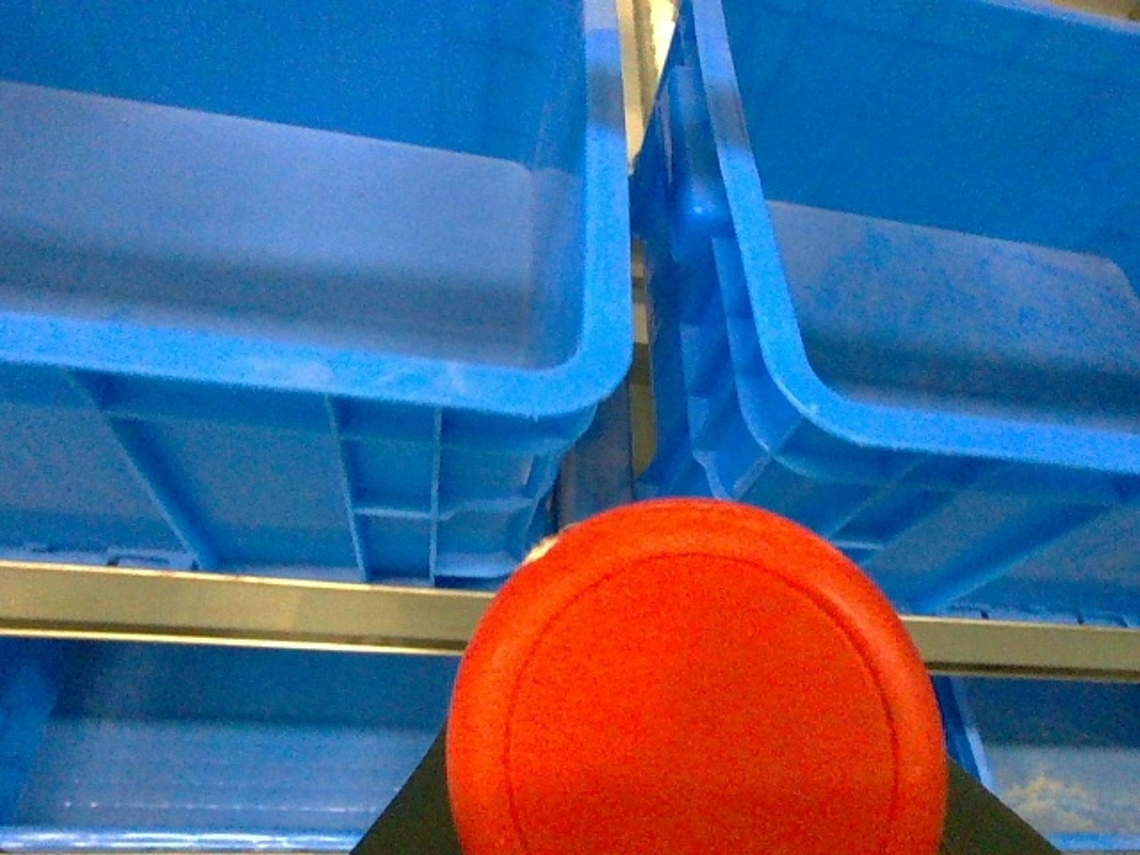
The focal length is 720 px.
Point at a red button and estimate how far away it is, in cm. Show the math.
Location: (697, 688)
Opposite edges: (456, 676), (928, 676)
Size in pixels = 928 - 456 = 472 px
True size ~ 4.2 cm
Distance from the camera = focal length * true size / size in pixels = 720 * 4.2 / 472 = 6.4 cm
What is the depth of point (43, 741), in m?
0.684
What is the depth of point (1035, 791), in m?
0.838
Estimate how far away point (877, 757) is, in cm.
6.3
